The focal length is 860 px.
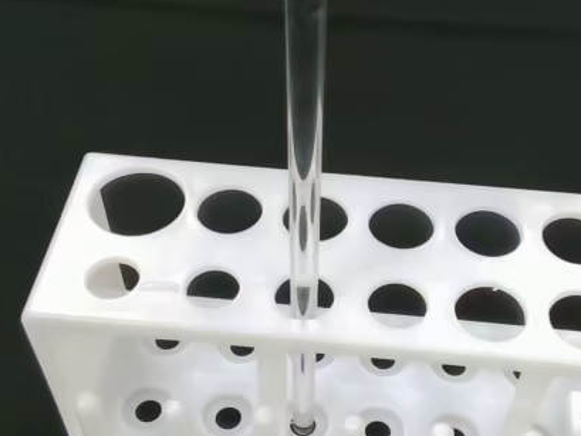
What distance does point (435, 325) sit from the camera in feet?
0.836

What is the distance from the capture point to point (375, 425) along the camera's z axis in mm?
328

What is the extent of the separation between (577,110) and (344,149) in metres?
0.126

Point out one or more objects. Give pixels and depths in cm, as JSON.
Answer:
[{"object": "rod", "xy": [303, 171], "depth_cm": 20.4}]

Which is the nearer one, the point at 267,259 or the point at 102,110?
the point at 267,259

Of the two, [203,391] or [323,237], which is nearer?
[323,237]

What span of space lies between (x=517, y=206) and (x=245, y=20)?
0.258 meters

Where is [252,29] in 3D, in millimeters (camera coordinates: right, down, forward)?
(-21, -106, 494)

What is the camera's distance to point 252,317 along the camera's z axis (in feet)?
0.845

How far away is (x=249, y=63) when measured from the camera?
1.556ft

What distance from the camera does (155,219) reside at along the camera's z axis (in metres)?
0.395

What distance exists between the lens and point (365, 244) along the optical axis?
0.276 metres

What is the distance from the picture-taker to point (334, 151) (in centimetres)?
43.0

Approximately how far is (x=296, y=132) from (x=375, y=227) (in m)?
0.114

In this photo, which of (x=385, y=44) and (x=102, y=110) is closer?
(x=102, y=110)

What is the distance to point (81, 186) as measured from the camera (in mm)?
294

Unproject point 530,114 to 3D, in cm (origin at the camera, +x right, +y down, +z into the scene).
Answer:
(12.4, -5.4, 44.6)

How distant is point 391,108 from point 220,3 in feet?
0.422
